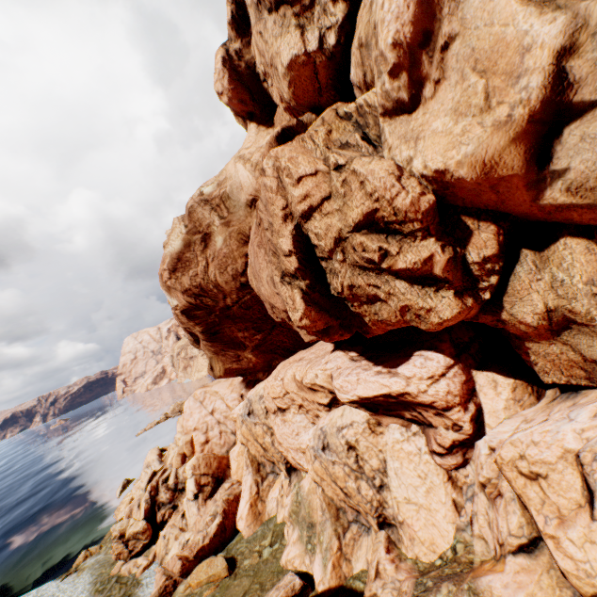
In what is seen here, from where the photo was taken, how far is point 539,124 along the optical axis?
6.03 meters

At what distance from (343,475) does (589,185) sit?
52.4 feet

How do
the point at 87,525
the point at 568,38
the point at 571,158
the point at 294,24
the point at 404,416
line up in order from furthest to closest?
the point at 87,525 > the point at 404,416 > the point at 294,24 > the point at 571,158 > the point at 568,38

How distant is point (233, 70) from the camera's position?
1698 centimetres

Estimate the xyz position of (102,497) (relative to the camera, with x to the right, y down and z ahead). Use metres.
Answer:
(-28.78, 29.17, 44.34)

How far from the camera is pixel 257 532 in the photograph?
23.8 meters

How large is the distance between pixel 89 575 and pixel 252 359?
961 inches

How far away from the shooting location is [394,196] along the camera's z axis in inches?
310

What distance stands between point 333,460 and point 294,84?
18.5 m

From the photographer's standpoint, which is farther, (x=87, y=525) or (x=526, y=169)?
(x=87, y=525)

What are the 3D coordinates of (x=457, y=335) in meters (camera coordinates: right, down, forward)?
(7.15, 1.67, 13.58)

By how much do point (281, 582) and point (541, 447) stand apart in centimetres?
1721

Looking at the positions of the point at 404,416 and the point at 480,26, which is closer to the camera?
the point at 480,26

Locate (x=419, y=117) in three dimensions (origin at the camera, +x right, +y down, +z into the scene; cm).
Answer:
(303, -454, 752)

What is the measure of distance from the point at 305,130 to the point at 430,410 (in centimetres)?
1340

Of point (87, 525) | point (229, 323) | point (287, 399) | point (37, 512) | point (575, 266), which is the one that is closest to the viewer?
point (575, 266)

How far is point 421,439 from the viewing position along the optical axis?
1484cm

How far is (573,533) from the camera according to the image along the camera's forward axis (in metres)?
6.60

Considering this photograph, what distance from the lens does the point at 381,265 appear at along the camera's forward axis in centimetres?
904

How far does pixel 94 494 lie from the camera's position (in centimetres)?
4638

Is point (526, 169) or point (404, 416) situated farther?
point (404, 416)

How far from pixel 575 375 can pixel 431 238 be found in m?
6.62

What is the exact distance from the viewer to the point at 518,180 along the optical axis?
6677 millimetres
